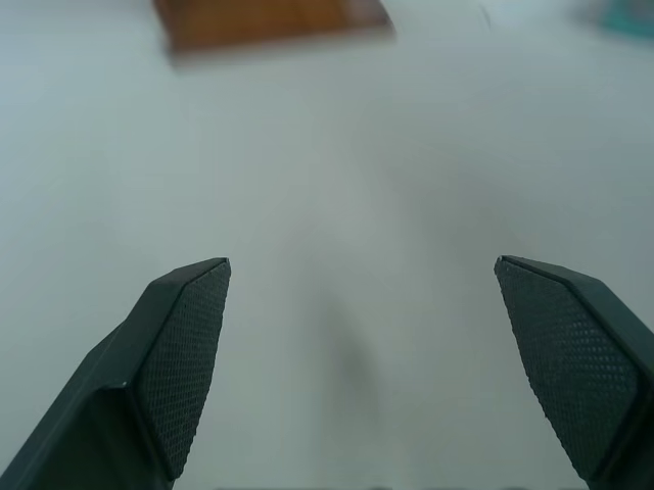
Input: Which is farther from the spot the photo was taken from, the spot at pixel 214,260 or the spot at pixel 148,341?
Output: the spot at pixel 214,260
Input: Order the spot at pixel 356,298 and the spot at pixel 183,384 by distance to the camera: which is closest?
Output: the spot at pixel 183,384
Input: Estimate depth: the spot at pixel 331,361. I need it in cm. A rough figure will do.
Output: 14cm
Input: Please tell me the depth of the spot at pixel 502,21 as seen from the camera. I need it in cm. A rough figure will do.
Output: 27cm
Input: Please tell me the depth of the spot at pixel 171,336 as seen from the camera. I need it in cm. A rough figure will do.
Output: 7cm
